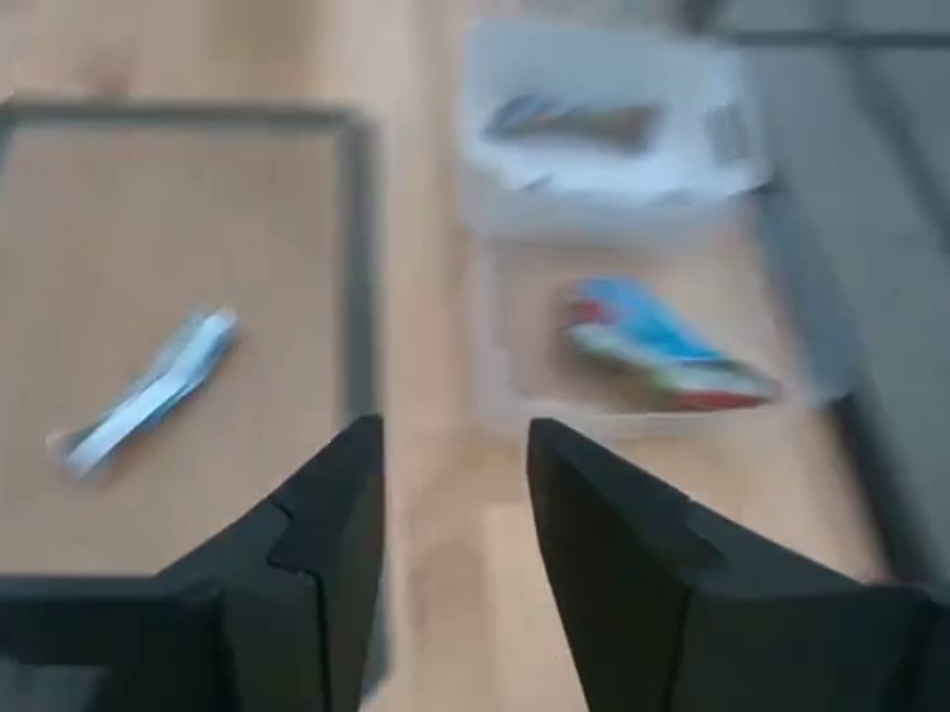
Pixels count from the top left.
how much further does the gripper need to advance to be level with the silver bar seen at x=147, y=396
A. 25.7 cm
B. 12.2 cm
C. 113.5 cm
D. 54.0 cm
A. 25.7 cm
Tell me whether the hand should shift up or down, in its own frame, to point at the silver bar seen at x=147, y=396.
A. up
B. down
B. down
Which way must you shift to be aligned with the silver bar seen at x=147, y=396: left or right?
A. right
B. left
B. left
